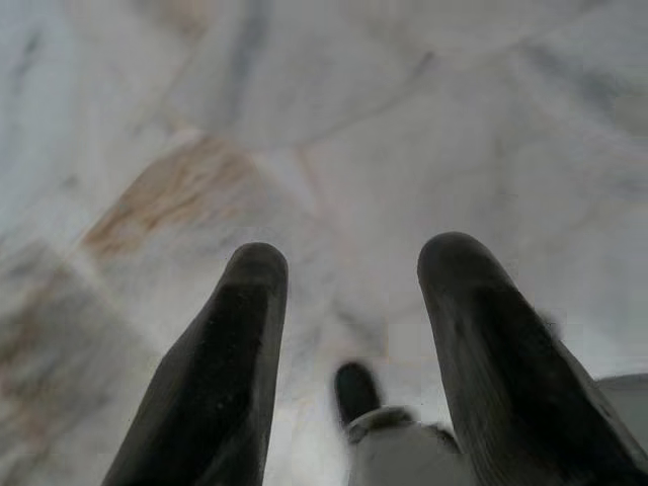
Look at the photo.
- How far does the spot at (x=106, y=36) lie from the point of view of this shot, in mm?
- About 784 mm.
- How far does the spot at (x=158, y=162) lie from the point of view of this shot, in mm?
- About 665 mm.
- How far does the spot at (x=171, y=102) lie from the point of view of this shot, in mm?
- About 689 mm.
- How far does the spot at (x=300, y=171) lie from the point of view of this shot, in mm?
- About 655 mm.
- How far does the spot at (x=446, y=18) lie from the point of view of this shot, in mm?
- About 759 mm.
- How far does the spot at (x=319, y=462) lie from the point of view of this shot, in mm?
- About 608 mm.
